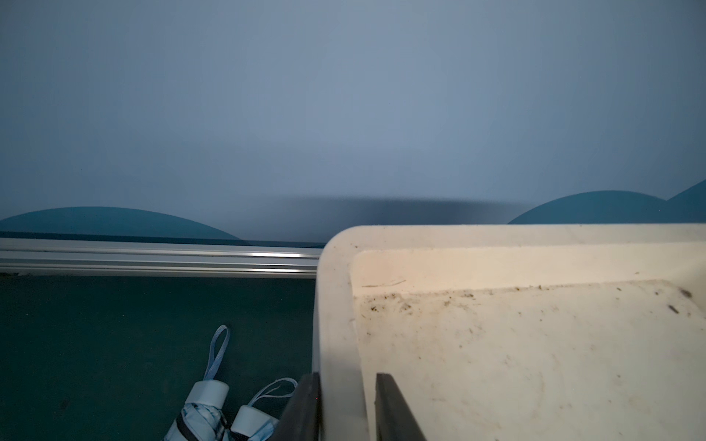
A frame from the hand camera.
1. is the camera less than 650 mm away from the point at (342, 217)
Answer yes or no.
yes
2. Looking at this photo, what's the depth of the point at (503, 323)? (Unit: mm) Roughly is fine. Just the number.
141
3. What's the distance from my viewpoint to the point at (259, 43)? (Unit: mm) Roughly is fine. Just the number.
207
